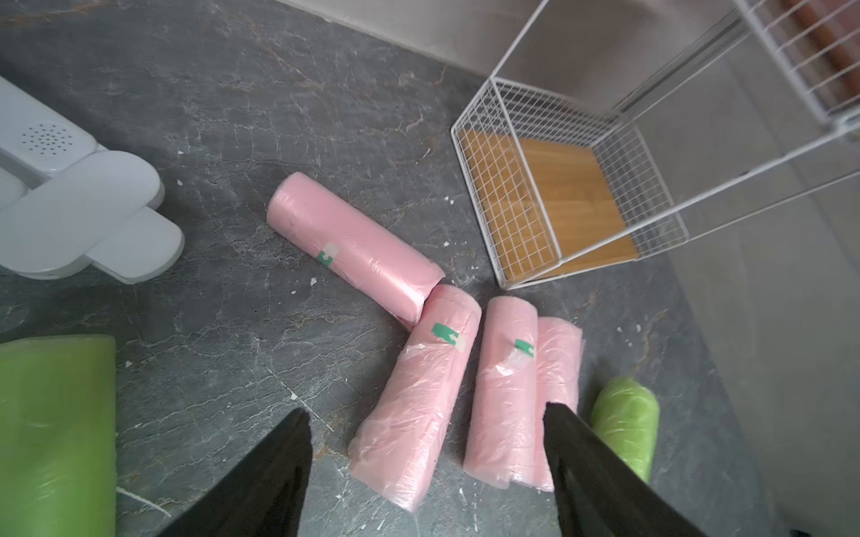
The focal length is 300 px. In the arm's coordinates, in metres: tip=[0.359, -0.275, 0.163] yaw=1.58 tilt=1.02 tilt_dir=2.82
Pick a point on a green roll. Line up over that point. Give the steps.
Green roll: pixel (625, 416)
Where the gripper would land: (331, 423)
Error right in the picture ≈ 0.271 m
Error up in the picture ≈ 0.003 m
Picture right, in the arm's axes = (cos(yaw), sin(yaw)) = (cos(1.58), sin(1.58)) = (-0.009, 1.000)
Picture up, in the arm's axes = (-sin(yaw), cos(yaw)) = (-1.000, -0.009)
Move = error right · picture right + error up · picture up = 0.271 · (-0.009, 1.000) + 0.003 · (-1.000, -0.009) = (-0.005, 0.271) m
Target = tip + move = (0.359, -0.275) + (-0.005, 0.271) = (0.354, -0.004) m
Distance to move = √((-0.005)² + 0.271²) = 0.271 m
Lined up before the move (within 0.02 m)? 0.271 ≥ 0.02, so no
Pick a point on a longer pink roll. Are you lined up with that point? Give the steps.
Longer pink roll: pixel (500, 448)
Where the gripper would land: (331, 423)
Error right in the picture ≈ 0.113 m
Error up in the picture ≈ -0.016 m
Picture right, in the arm's axes = (cos(yaw), sin(yaw)) = (cos(1.58), sin(1.58)) = (-0.009, 1.000)
Picture up, in the arm's axes = (-sin(yaw), cos(yaw)) = (-1.000, -0.009)
Move = error right · picture right + error up · picture up = 0.113 · (-0.009, 1.000) + (-0.016) · (-1.000, -0.009) = (0.015, 0.113) m
Target = tip + move = (0.359, -0.275) + (0.015, 0.113) = (0.374, -0.162) m
Distance to move = √(0.015² + 0.113²) = 0.114 m
Lined up (within 0.02 m)? 0.114 ≥ 0.02, so no
